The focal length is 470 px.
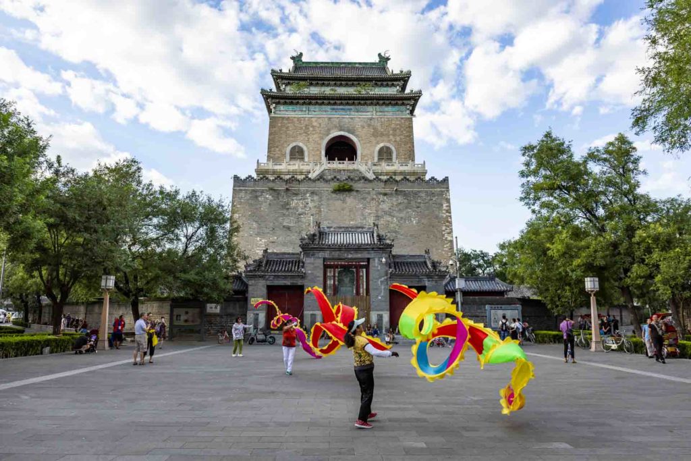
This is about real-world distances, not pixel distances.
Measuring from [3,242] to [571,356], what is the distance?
18461mm

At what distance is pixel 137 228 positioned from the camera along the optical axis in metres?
21.7

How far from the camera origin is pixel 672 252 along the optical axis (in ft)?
53.3

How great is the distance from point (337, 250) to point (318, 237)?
50.0 inches

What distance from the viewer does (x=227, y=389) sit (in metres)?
8.70

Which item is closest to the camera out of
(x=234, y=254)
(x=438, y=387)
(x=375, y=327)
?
(x=438, y=387)

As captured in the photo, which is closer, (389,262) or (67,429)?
(67,429)

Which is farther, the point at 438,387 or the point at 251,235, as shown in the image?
the point at 251,235

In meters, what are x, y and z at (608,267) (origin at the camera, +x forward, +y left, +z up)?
(18.70, -10.38, -1.47)

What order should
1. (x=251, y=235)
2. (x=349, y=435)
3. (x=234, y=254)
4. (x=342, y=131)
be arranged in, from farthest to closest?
(x=342, y=131)
(x=251, y=235)
(x=234, y=254)
(x=349, y=435)

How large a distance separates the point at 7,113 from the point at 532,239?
20.4m

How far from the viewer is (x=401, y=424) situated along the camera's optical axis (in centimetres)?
594

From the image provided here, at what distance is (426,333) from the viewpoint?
20.0ft

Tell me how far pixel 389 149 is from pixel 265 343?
25.7 m

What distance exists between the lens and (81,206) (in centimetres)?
1784

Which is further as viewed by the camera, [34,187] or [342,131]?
[342,131]

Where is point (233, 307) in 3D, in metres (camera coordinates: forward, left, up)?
(24.52, 5.82, -3.98)

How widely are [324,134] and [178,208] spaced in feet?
72.0

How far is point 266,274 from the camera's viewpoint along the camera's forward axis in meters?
23.7

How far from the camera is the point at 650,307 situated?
86.3 ft

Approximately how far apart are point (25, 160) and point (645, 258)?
67.1 ft

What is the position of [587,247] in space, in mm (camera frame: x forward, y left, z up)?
(18484, -9443, -658)

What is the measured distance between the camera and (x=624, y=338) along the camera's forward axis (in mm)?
17031
